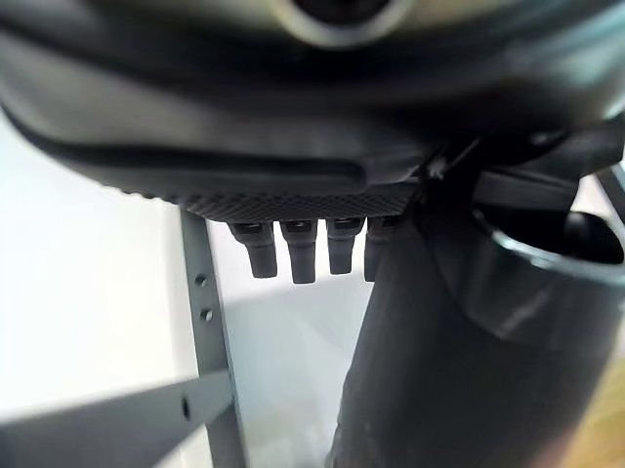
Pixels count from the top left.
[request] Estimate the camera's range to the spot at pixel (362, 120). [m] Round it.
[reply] 0.05 m.
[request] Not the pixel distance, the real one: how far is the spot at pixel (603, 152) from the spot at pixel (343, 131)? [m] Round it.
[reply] 0.05 m.
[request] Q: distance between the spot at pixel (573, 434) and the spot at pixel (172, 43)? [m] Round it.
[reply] 0.10 m.
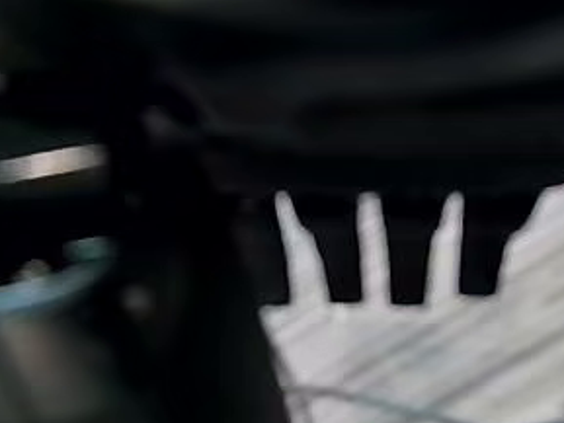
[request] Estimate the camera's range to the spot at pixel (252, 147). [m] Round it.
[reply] 0.07 m.
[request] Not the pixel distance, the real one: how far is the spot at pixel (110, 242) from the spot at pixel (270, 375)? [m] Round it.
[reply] 0.03 m.
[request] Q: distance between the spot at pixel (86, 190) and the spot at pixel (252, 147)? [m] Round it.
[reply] 0.02 m.
